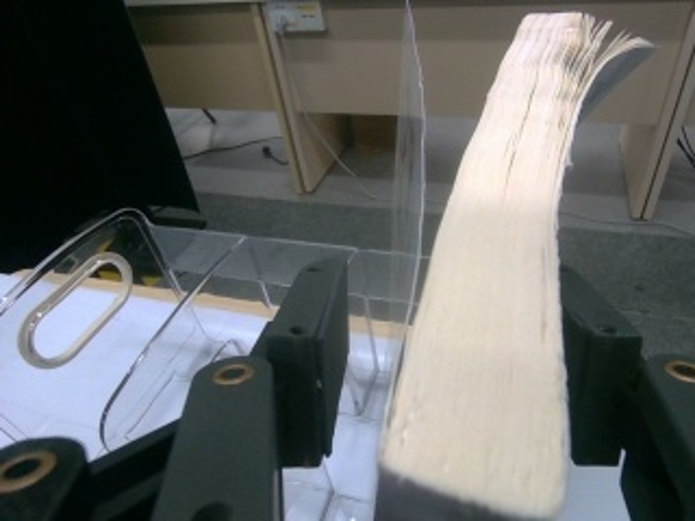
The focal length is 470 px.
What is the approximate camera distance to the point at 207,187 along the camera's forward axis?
6.348ft

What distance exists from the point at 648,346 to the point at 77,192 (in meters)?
1.69

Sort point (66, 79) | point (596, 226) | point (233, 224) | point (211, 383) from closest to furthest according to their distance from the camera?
point (211, 383), point (66, 79), point (596, 226), point (233, 224)

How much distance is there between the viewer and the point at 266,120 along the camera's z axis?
91.84 inches

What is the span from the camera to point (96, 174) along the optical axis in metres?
1.47

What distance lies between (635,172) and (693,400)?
1.71 meters

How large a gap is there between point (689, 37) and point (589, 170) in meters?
0.66

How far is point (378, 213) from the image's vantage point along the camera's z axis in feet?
5.34

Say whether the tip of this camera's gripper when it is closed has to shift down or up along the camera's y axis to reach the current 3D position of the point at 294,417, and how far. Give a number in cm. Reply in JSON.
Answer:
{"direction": "down", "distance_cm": 1.9}

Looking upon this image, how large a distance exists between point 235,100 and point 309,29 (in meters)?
0.41

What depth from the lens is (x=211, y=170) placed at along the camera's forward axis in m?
2.05

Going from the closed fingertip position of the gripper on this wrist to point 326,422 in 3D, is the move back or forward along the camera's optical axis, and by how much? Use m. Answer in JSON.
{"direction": "back", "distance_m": 0.033}

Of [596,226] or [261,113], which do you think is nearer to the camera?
[596,226]

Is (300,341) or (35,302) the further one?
(35,302)

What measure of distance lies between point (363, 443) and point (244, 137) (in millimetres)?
2090

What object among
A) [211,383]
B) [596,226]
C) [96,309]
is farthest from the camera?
[596,226]

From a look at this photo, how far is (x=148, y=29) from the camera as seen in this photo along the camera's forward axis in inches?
61.37

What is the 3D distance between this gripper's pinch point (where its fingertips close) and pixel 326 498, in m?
0.24

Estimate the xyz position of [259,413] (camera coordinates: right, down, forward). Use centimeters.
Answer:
(-1.1, 2.0, 6.1)

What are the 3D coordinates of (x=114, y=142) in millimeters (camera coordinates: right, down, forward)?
(-671, -342, 1427)

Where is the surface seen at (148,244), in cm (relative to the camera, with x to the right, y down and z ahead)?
(-13.6, -1.1, 33.8)

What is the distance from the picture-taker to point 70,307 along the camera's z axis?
1.604 ft

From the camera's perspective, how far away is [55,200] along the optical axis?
4.900 ft

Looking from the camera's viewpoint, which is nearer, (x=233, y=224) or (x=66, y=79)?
(x=66, y=79)

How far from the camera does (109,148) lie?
144.0cm

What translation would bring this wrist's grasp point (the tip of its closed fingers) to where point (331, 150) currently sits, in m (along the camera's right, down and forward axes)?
(-0.078, -0.426, 1.710)

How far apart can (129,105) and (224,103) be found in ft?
1.25
